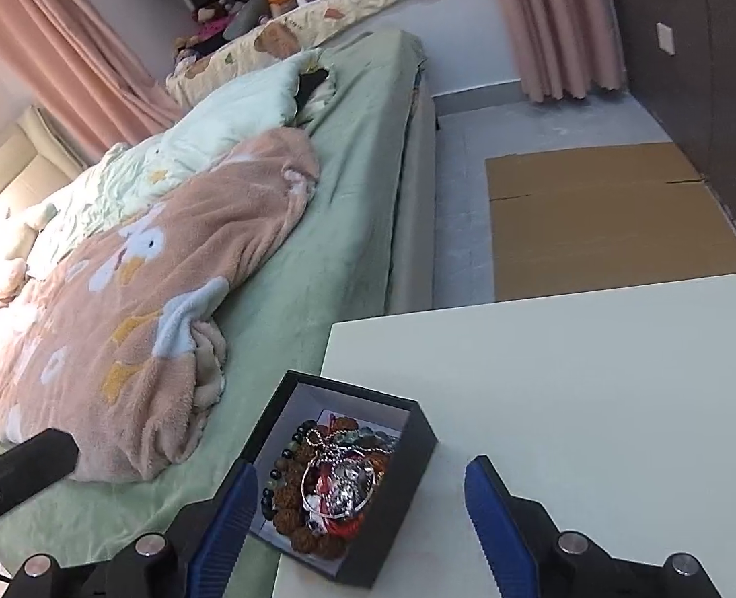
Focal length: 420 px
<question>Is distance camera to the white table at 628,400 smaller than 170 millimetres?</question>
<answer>no</answer>
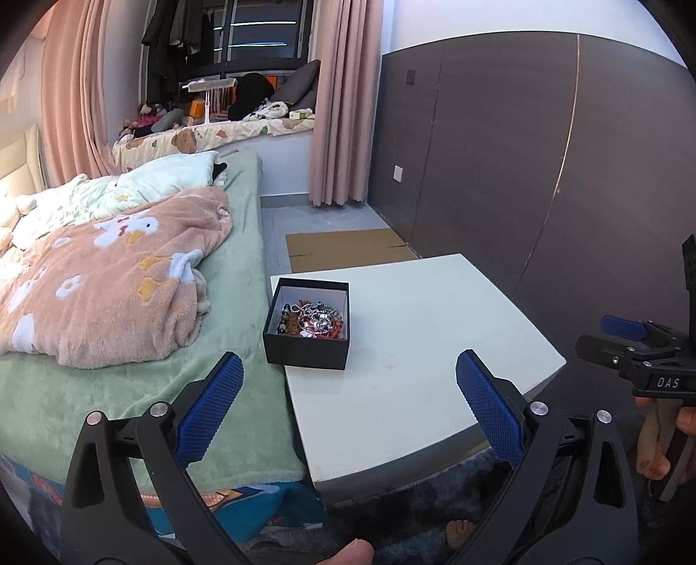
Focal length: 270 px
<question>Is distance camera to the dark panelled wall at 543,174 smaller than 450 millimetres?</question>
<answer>no</answer>
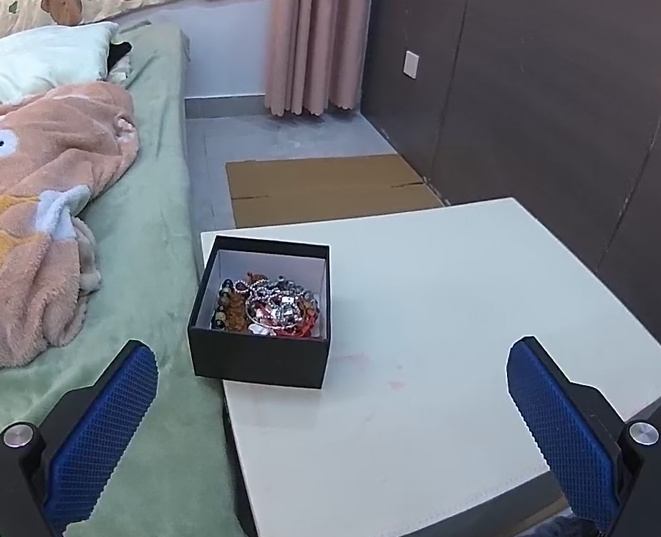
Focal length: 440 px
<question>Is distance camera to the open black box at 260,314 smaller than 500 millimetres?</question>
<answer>yes</answer>
